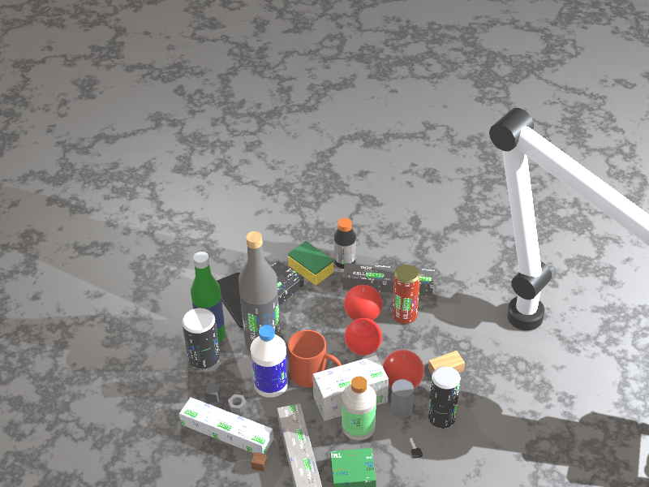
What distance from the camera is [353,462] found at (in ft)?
6.55

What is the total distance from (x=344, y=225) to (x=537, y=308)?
1.461 feet

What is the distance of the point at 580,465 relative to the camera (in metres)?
2.02

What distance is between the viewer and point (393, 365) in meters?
2.10

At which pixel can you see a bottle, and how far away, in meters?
[258, 291], 2.088 meters

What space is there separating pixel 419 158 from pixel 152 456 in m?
1.03

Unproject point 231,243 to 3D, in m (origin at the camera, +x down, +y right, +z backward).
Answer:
(-0.001, -0.212, -2.450)

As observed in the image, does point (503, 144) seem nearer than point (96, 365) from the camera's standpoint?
Yes

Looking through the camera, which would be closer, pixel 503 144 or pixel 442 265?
pixel 503 144

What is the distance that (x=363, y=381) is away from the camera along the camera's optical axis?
1.99 metres

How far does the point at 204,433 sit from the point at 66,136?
1.01m

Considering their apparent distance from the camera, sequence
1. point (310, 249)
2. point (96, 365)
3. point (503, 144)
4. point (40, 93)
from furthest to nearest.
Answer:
point (40, 93)
point (310, 249)
point (96, 365)
point (503, 144)

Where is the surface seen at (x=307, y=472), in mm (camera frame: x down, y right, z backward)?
(421, -31, -1970)

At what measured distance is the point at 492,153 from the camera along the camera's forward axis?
8.723 ft

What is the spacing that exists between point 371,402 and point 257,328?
11.90 inches

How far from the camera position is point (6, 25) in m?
3.10

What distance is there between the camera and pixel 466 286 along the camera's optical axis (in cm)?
234.3

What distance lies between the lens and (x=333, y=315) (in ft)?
7.51

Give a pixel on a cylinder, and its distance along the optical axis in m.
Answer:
(401, 398), 2.054 m
